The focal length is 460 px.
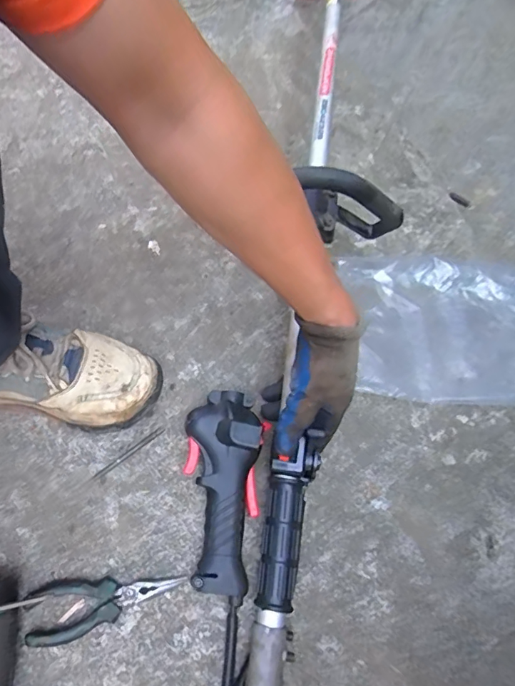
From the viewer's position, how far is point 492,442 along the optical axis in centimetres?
57.0

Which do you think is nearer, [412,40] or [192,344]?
[192,344]

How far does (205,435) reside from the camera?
47.7cm

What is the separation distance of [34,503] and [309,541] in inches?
11.81

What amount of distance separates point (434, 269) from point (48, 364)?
51.0 cm

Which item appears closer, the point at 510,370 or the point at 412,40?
the point at 510,370

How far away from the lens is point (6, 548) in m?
0.445

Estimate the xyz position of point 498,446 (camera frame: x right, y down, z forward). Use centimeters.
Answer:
(28.1, 12.4, 57.0)

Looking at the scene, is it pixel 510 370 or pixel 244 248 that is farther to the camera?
pixel 510 370

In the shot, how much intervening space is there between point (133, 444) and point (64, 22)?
39.7 cm

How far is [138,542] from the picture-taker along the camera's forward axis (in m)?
0.462

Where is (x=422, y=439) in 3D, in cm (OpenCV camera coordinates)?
(19.2, 11.6, 56.3)

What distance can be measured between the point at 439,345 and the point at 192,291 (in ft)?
1.074

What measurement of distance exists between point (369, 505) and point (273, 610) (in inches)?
6.33

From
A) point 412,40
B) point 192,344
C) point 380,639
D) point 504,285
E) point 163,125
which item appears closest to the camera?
point 163,125

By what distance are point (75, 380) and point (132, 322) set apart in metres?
0.141

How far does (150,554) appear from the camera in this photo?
18.06 inches

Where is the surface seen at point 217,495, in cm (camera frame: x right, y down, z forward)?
(-4.2, 15.7, 45.9)

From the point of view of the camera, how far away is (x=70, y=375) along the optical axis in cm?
45.3

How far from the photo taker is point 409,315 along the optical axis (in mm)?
633

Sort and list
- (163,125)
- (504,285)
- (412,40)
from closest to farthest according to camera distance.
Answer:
(163,125), (504,285), (412,40)

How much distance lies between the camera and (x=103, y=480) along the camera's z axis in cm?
48.5

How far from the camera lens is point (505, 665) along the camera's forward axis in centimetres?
46.2
